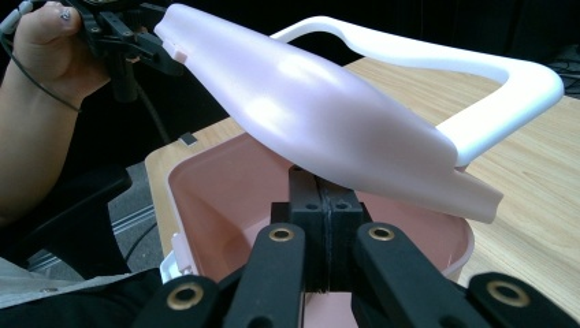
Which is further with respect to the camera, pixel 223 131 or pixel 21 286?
pixel 223 131

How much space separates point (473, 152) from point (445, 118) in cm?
40.1

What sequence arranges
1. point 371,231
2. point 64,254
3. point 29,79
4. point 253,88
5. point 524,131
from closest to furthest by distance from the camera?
point 371,231
point 253,88
point 29,79
point 524,131
point 64,254

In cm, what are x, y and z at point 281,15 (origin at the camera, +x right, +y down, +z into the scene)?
(-2.6, -51.9, 102.7)

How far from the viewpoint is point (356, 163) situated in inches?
3.26

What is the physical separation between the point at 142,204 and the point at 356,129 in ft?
4.935

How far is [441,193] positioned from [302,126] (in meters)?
0.054

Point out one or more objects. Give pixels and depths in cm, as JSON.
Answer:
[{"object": "raised lid", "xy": [308, 115], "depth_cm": 8.1}]

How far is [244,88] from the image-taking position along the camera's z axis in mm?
96

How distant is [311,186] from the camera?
0.093 meters

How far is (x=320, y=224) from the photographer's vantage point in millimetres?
79

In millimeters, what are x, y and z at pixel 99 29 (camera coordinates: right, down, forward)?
(-149, -107, 231)

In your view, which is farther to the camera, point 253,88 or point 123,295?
point 123,295

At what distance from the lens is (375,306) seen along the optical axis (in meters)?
0.068

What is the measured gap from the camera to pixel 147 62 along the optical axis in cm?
24.1

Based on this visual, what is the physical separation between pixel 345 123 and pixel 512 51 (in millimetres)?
1716

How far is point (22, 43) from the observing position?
26.9 cm

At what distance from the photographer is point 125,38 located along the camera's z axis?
0.232 meters
